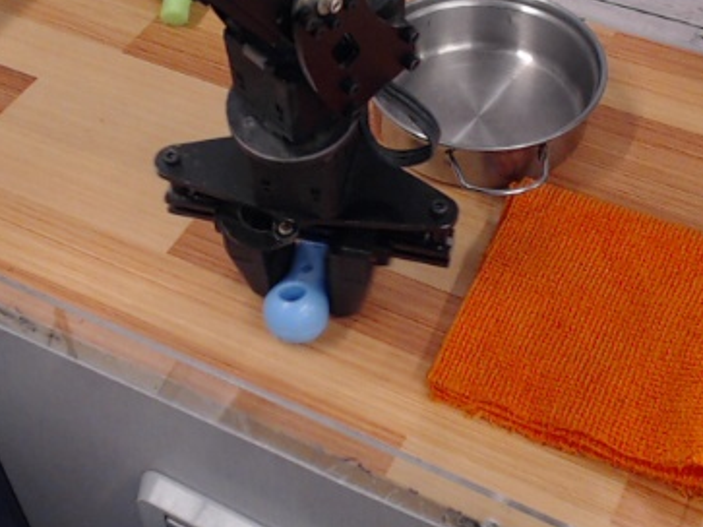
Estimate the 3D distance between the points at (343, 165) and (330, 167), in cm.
2.2
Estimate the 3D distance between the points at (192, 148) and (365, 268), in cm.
7.1
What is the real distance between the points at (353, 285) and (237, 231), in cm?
4.5
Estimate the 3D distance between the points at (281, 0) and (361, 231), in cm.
13.3
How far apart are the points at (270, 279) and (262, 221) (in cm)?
3.5
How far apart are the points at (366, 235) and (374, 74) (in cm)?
7.9
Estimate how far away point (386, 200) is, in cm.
38.2
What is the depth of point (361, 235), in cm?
39.2
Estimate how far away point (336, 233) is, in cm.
39.7
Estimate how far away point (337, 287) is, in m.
0.41
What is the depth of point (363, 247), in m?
0.39
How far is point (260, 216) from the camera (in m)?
0.40
